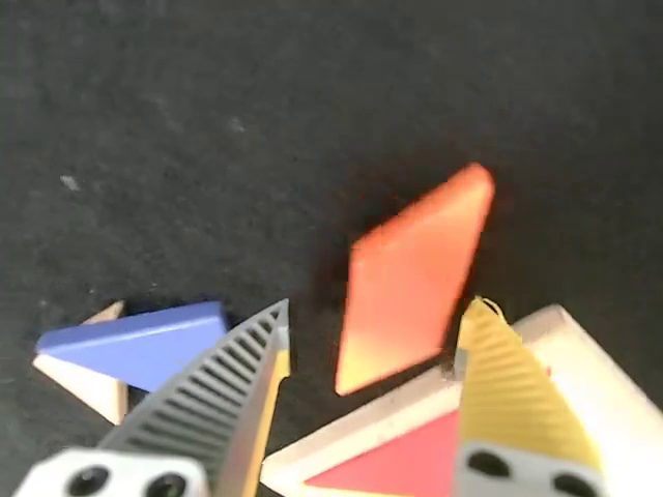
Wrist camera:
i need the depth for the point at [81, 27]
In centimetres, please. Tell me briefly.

Approximately 9.5 centimetres.

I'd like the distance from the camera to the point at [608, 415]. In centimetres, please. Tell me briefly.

14.3 centimetres.

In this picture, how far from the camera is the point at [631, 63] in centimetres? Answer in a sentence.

I'd say 9.0 centimetres.

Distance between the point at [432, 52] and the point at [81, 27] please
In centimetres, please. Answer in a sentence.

The distance is about 7.1 centimetres.

